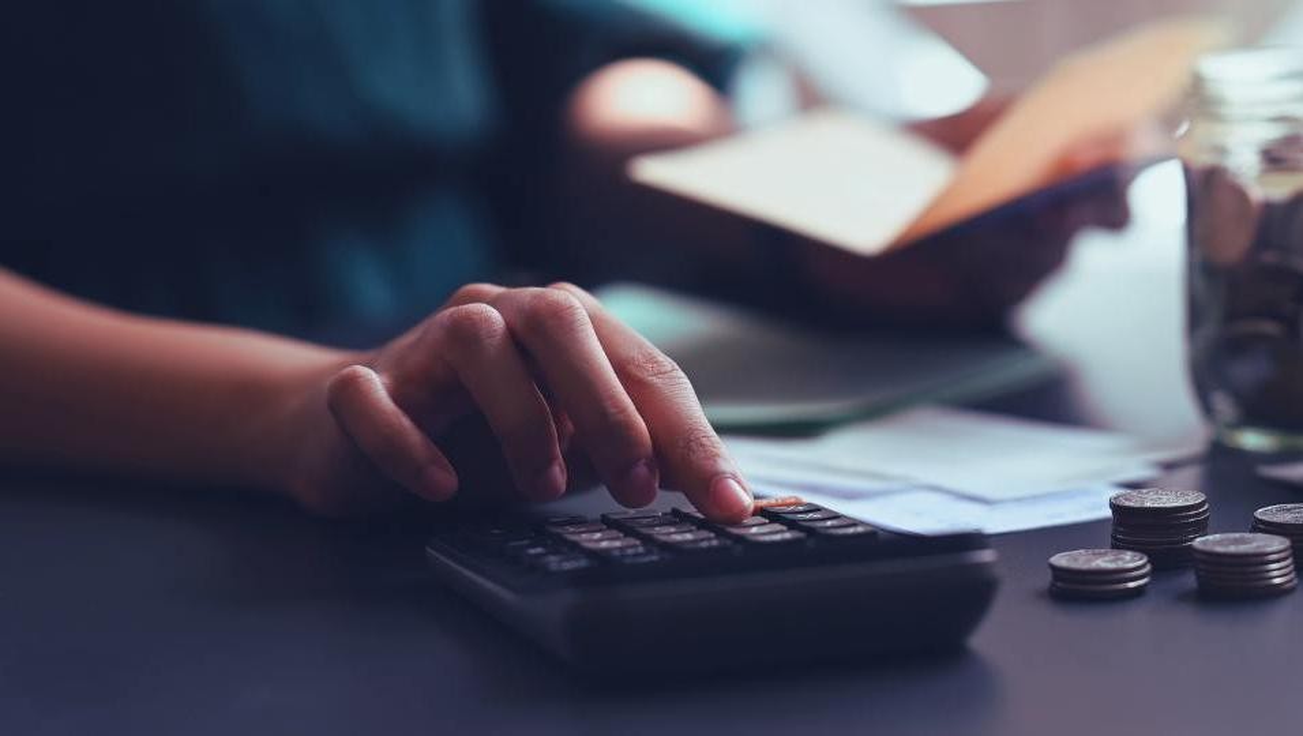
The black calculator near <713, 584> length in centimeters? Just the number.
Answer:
12.4
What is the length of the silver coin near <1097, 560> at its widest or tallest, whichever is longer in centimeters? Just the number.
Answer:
2.4
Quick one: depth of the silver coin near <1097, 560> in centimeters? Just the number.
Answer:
57.8
